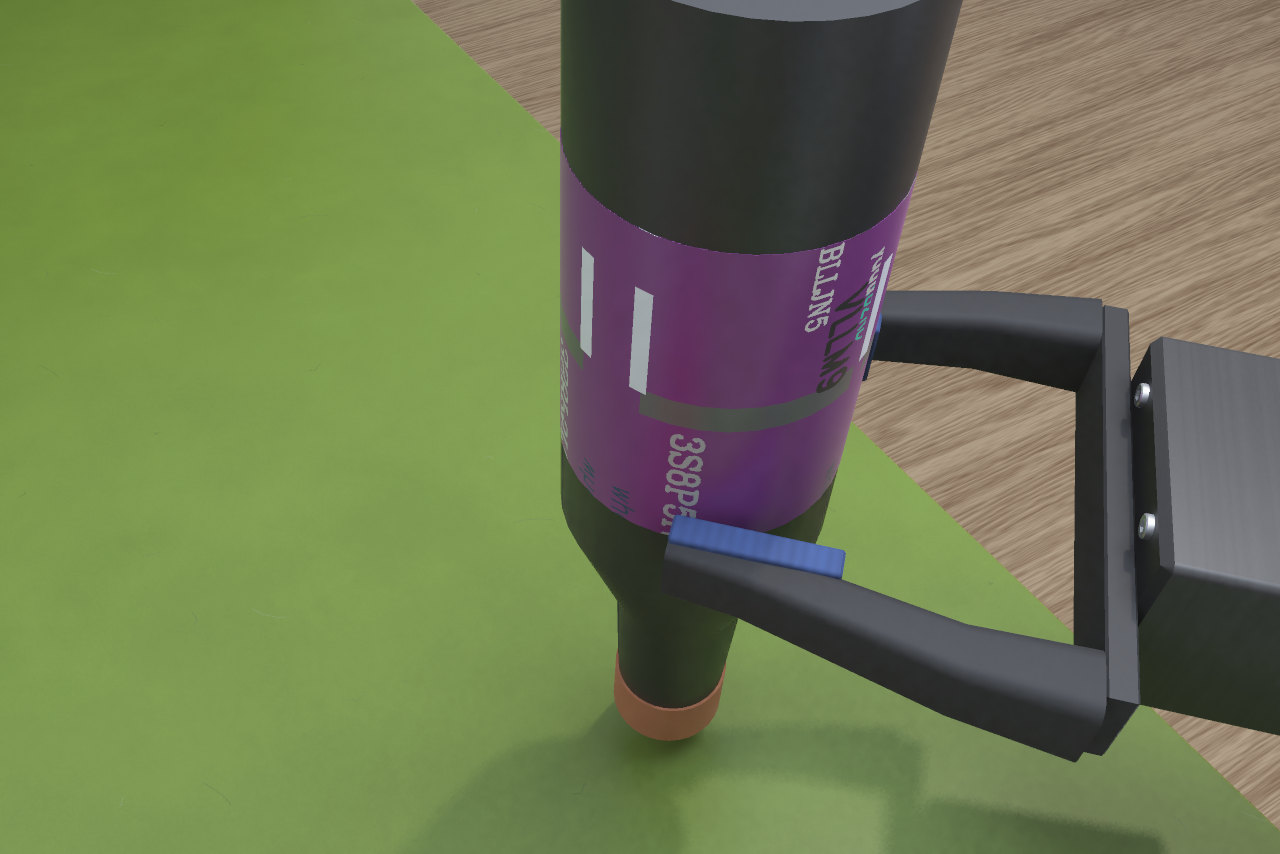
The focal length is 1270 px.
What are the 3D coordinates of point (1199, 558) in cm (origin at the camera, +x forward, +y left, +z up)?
(22.6, -9.9, -2.3)

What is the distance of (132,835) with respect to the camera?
346mm

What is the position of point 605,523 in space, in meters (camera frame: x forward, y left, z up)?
(0.260, 0.007, -0.020)

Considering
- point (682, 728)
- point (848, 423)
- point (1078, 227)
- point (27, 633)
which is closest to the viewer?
point (848, 423)

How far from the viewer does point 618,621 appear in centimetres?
32.4

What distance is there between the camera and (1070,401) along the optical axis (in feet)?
4.659

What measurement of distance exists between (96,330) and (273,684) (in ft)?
0.646

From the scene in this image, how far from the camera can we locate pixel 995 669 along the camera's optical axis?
226 millimetres

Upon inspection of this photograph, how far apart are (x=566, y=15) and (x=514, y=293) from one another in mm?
330

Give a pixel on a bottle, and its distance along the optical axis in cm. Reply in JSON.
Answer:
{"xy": [722, 284], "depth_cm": 19.9}

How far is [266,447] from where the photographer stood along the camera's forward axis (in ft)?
1.486

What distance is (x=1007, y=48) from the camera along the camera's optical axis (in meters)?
2.006

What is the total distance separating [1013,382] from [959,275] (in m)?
0.201

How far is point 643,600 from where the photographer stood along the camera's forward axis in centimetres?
27.7

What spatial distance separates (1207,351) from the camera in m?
0.260

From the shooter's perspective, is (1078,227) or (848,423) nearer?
(848,423)

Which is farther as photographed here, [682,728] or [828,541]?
[828,541]

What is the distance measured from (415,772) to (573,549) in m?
0.092
